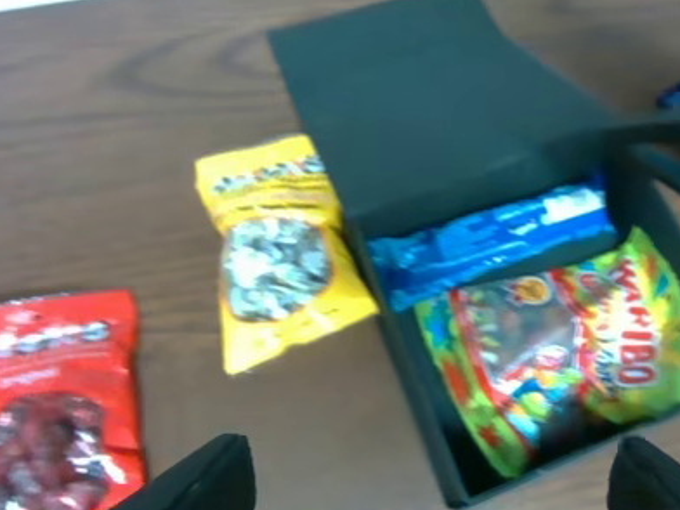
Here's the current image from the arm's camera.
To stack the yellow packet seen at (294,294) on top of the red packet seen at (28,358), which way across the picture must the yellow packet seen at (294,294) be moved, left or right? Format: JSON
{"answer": "left"}

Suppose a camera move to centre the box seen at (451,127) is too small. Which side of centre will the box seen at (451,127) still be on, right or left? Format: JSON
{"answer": "right"}

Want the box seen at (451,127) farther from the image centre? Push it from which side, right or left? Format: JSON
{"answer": "left"}

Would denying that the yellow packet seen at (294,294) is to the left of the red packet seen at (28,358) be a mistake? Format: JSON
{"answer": "no"}

